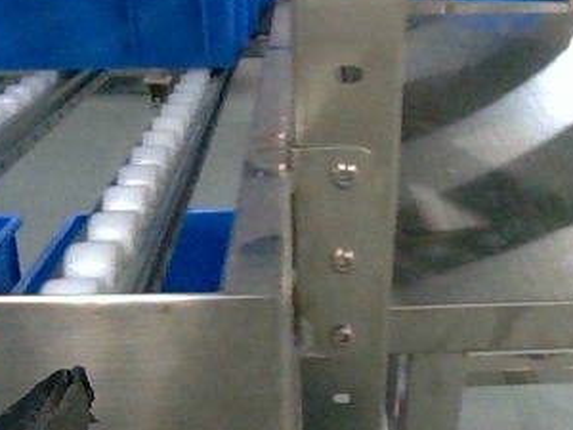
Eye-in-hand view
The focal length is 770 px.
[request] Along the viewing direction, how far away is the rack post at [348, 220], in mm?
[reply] 356 millimeters, roughly.
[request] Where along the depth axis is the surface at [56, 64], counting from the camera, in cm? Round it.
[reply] That's 71 centimeters.
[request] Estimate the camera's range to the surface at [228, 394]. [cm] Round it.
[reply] Somewhere near 26 centimeters.
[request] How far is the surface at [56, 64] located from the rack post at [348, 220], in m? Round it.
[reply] Just about 0.45 meters.
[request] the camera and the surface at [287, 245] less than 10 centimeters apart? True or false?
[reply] False.
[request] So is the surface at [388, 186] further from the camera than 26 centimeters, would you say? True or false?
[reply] True.
